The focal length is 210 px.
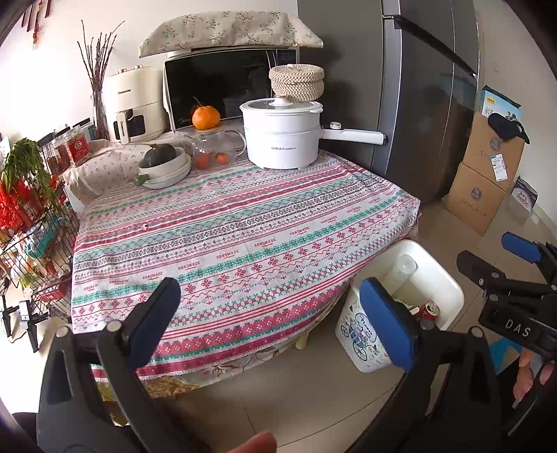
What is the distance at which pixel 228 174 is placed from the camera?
58.7 cm

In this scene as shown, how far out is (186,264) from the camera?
0.342 metres

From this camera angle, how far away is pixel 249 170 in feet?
1.962

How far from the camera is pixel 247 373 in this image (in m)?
0.440

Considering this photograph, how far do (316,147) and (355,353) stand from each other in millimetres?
563

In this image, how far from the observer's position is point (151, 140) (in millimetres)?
657

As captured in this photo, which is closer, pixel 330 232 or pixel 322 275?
pixel 322 275

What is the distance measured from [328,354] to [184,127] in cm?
79.3

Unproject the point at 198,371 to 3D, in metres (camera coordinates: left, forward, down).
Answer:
(0.097, 0.228, 0.209)

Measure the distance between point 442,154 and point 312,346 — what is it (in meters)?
0.965

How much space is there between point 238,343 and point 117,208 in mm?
485

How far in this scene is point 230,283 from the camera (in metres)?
0.313

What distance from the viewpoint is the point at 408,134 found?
0.551 metres

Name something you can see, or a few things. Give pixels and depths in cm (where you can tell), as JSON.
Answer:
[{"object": "glass jar", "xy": [209, 150]}, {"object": "microwave", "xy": [222, 94], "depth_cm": 59.3}, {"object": "wire rack", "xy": [31, 251]}, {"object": "squash", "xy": [159, 155], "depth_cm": 52.4}, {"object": "white electric pot", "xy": [281, 136], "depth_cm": 50.5}, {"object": "striped tablecloth", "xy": [226, 240], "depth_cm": 38.7}]

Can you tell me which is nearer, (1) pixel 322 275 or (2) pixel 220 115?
(1) pixel 322 275

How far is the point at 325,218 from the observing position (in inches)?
16.79

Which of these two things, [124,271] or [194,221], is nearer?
[124,271]

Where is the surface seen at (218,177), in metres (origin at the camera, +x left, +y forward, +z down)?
(0.140, 0.578, -0.116)
